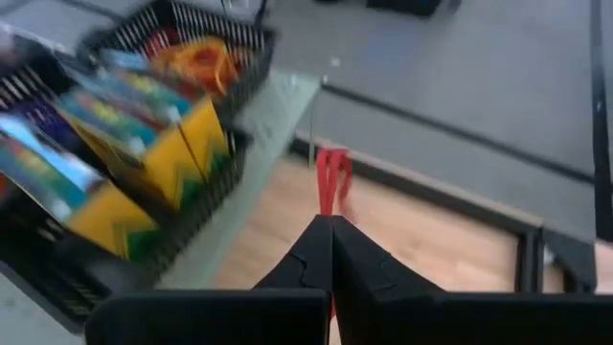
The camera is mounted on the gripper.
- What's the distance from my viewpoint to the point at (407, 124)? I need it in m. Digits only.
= 1.582
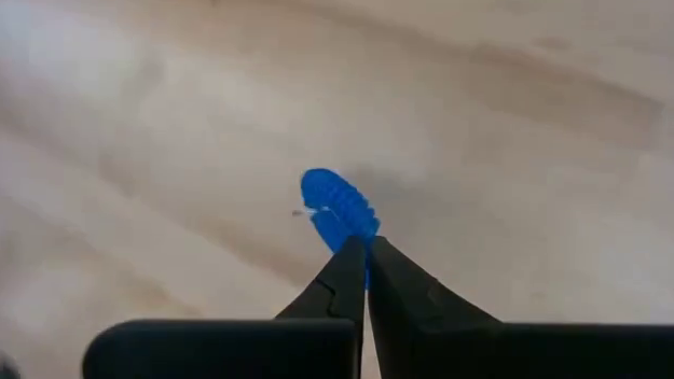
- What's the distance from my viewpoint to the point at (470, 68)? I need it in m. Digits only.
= 0.153
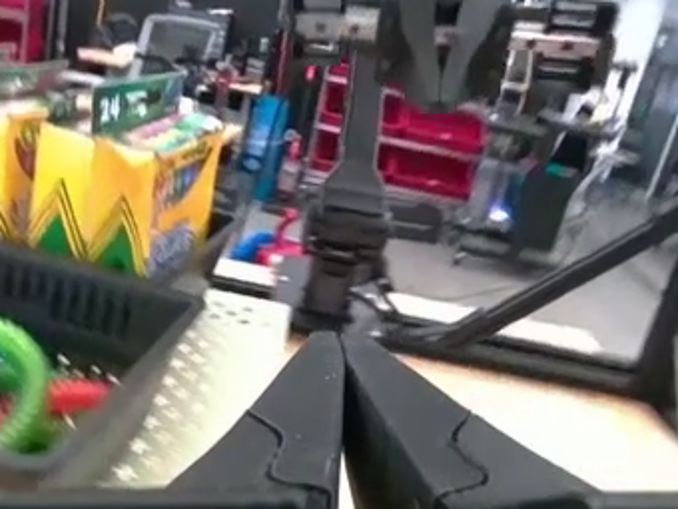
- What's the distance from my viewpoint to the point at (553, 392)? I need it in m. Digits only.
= 0.703
